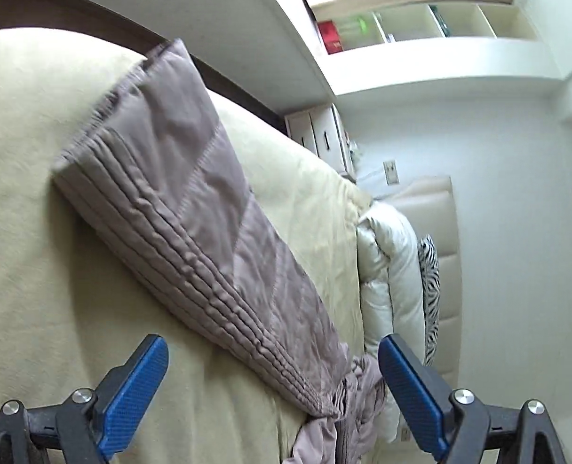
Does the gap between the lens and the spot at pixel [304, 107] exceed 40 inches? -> yes
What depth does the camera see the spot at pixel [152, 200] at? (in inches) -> around 4.4 inches
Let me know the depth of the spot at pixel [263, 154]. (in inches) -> around 12.8 inches
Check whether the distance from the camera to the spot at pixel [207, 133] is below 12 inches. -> yes
